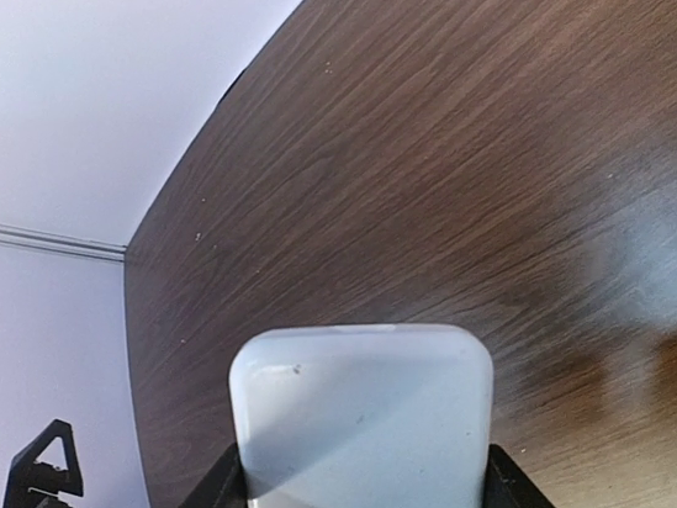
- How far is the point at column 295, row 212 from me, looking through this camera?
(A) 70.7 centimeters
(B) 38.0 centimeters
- B
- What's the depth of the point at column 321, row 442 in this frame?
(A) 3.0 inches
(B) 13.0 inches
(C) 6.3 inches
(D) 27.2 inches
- A
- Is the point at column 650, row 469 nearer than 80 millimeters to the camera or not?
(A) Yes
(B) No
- B
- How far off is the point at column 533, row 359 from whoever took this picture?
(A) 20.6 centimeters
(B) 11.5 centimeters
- A
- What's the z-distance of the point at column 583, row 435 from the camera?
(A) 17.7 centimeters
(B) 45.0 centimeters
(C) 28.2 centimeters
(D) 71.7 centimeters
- A
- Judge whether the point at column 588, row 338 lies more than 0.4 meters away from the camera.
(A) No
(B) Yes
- A
